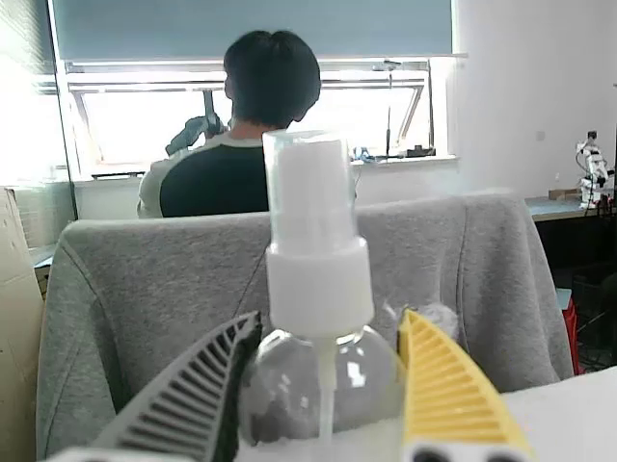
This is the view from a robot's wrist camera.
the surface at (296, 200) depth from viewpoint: 0.10 m
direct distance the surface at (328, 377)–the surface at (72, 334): 0.34 m
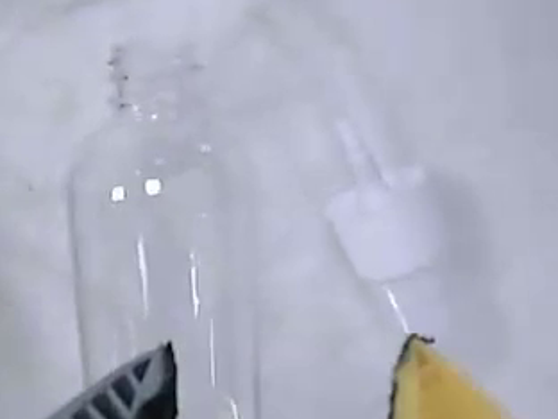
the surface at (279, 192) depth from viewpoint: 0.20 m
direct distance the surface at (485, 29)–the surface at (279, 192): 0.06 m
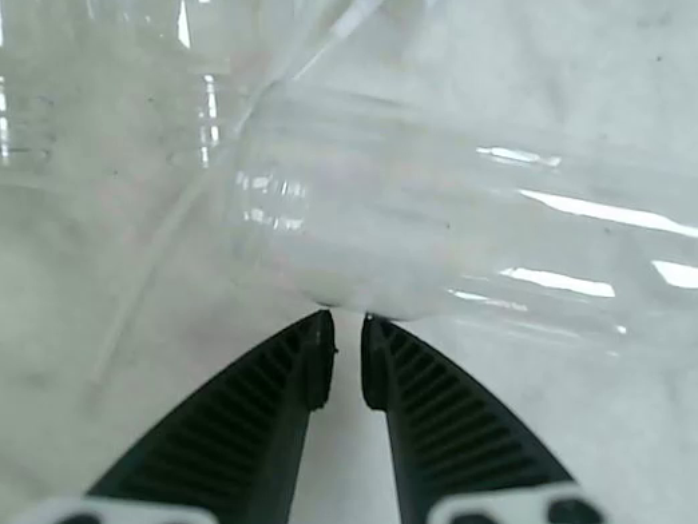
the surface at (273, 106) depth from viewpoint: 0.14 m
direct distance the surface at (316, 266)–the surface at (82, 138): 0.06 m
